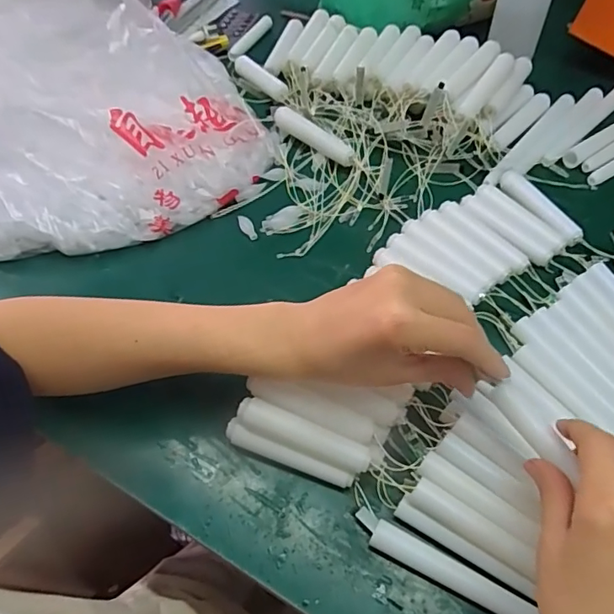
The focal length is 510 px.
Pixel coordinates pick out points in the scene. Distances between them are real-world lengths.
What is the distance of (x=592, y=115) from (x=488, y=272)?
0.237 metres

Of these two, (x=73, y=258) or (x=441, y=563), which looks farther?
(x=73, y=258)

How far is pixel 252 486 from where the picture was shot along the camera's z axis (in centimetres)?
32.5

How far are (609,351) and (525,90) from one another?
0.299 m

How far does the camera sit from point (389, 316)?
0.844 feet

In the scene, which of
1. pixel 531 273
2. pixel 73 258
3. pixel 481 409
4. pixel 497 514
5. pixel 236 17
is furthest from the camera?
pixel 236 17

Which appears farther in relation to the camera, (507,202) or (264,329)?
(507,202)

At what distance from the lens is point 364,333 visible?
0.874ft

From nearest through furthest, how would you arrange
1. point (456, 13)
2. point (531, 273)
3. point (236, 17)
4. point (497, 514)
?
point (497, 514) → point (531, 273) → point (456, 13) → point (236, 17)

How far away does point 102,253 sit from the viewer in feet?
1.513

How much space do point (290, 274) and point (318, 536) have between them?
222 mm

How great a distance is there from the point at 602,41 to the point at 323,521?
0.546 metres

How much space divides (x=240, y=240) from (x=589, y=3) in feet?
1.372

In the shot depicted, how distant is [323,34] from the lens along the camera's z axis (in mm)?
587

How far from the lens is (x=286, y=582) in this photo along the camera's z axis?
0.949 feet

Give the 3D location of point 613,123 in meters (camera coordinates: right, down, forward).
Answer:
(0.298, -0.173, 0.504)

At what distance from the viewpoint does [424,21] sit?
59.0 cm

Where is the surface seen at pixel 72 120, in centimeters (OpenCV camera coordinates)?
(-19.4, -15.0, 46.0)

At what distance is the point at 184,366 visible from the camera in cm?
31.9

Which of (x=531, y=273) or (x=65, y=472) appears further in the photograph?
(x=531, y=273)

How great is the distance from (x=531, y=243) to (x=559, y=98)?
7.76 inches

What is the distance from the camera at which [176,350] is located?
1.016 ft

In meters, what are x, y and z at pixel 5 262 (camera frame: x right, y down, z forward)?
(-0.257, -0.034, 0.460)
